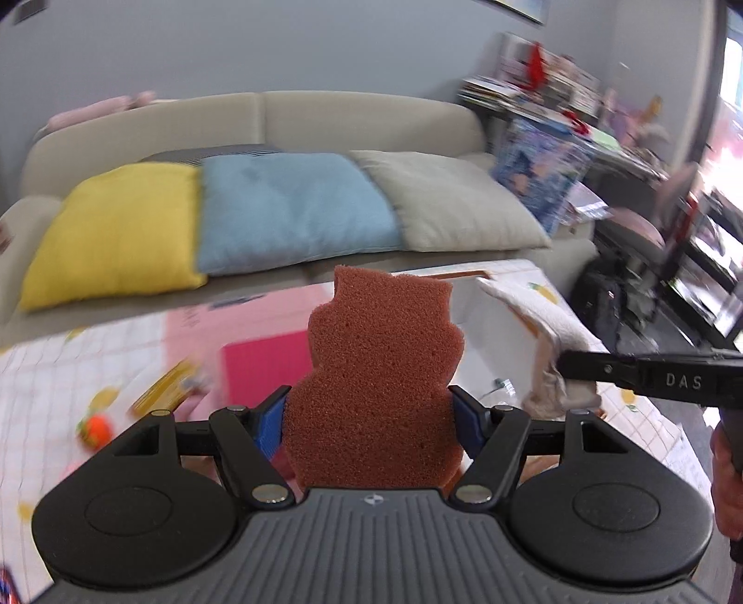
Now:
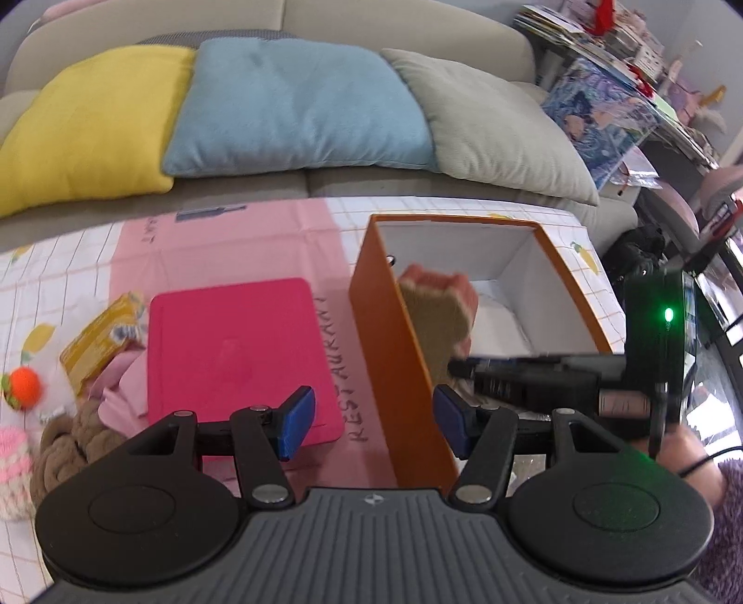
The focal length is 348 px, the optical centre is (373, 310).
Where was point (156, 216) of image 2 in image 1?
[192, 307]
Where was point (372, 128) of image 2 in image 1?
[351, 223]
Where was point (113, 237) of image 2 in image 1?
[160, 322]
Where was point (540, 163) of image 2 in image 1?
[490, 225]
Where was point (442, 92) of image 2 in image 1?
[402, 183]
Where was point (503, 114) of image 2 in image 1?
[453, 191]
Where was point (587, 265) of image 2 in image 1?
[545, 298]
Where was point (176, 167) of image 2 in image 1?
[206, 266]
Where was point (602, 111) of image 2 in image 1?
[541, 163]
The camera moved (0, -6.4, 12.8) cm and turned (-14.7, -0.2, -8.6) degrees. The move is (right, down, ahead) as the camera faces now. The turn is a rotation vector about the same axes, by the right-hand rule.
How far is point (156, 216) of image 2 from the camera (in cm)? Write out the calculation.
In image 1: (192, 307)
Lens distortion: too large to triangulate
Depth by eye ≈ 39.4 cm
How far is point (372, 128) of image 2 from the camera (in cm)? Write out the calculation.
In image 1: (351, 223)
Lens distortion: too large to triangulate
Depth by eye ≈ 46.2 cm
